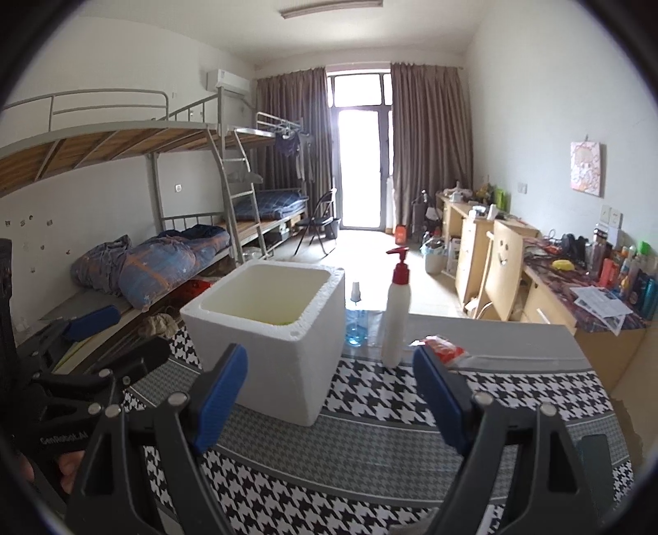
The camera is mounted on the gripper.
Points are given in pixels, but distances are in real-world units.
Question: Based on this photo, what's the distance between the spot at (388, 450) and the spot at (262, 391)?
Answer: about 180 mm

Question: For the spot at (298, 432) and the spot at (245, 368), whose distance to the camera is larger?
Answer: the spot at (298, 432)

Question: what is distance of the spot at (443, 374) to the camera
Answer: about 88 mm

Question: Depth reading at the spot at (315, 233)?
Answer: about 3641 mm

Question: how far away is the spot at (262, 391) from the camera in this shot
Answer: about 289 mm

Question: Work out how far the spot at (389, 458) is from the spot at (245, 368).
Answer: about 256 mm

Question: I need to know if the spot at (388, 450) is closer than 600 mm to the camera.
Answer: yes

